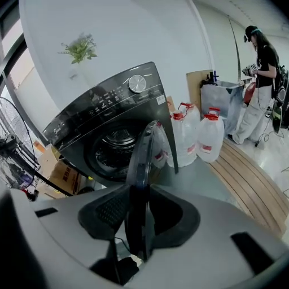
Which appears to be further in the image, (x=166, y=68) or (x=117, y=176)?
(x=166, y=68)

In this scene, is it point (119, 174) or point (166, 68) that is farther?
point (166, 68)

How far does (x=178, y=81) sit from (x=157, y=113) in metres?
1.055

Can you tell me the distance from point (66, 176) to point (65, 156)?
0.978 metres

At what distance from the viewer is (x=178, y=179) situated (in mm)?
735

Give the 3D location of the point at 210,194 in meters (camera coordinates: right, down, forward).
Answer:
(0.553, 0.414, 0.558)

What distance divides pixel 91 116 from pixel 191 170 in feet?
2.885

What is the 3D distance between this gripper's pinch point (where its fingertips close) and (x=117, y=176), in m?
0.520

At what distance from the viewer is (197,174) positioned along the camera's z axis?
2.319ft

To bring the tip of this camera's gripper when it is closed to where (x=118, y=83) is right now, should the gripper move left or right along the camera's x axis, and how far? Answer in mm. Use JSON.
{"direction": "left", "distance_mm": 77}

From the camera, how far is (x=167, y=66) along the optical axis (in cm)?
85.5

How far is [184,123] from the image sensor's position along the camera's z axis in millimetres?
577

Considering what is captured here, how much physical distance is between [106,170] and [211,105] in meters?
1.585

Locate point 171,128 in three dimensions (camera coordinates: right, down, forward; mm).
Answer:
(144, -83, 446)

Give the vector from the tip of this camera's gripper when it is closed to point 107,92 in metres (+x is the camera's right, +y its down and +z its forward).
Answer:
(-0.118, -0.239, 0.152)

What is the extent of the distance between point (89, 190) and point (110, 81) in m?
1.243

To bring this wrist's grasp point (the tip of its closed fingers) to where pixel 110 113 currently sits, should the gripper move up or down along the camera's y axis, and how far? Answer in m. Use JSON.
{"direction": "up", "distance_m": 0.174}

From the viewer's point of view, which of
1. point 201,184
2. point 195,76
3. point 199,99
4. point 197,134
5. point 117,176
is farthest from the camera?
point 199,99

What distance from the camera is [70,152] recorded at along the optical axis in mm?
343

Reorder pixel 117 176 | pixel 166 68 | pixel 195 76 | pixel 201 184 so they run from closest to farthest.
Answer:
pixel 117 176 → pixel 201 184 → pixel 166 68 → pixel 195 76

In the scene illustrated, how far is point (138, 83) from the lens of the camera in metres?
0.263

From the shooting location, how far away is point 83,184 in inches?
41.84

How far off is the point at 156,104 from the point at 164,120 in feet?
0.305

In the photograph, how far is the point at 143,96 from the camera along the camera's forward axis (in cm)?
30.8

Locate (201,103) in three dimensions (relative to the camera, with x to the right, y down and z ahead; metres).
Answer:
(0.986, -0.701, 1.252)

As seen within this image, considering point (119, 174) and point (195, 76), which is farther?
point (195, 76)

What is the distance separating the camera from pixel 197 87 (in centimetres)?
107.5
